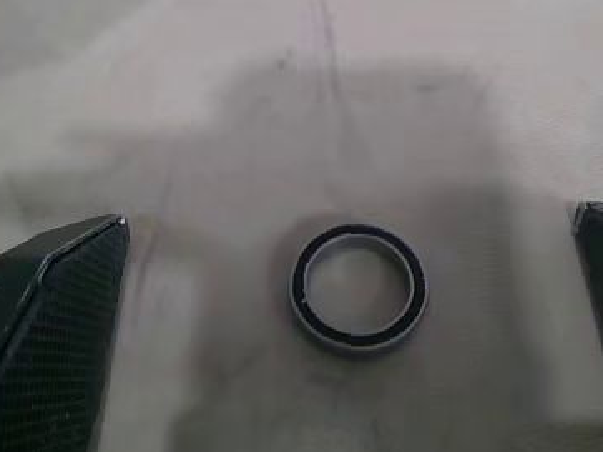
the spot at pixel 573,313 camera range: 0.101 m
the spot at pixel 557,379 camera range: 0.097 m
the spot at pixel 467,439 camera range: 0.093 m
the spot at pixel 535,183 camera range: 0.111 m
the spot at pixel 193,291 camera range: 0.103 m
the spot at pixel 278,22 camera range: 0.131 m
